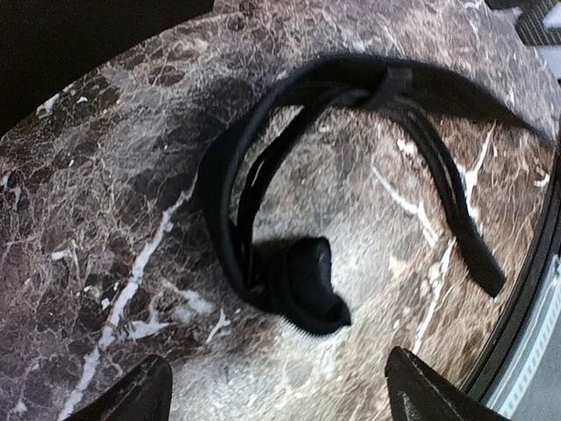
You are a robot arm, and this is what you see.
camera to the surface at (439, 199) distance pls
7.4 inches
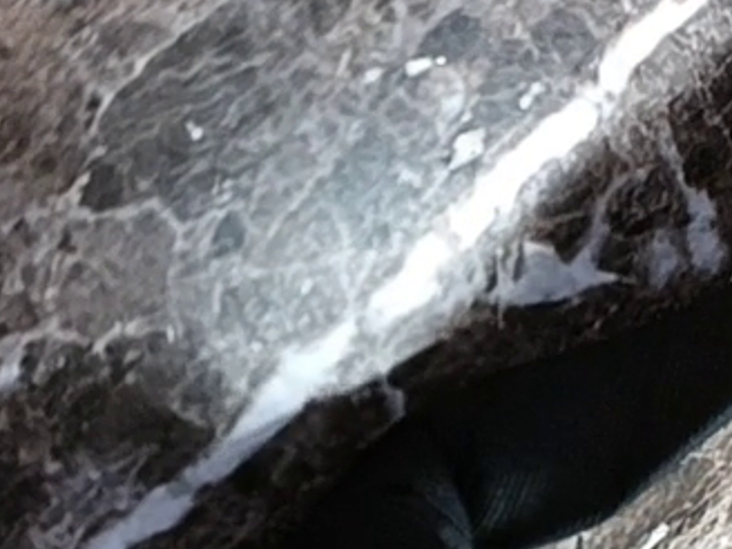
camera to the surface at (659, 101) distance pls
3.8 inches
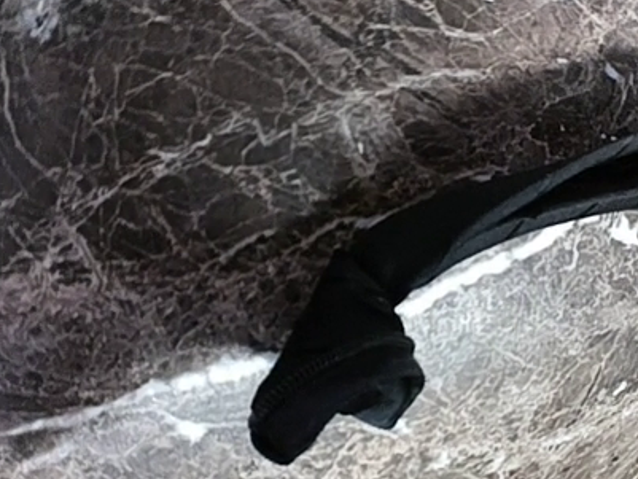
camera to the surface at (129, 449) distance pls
5.0 inches
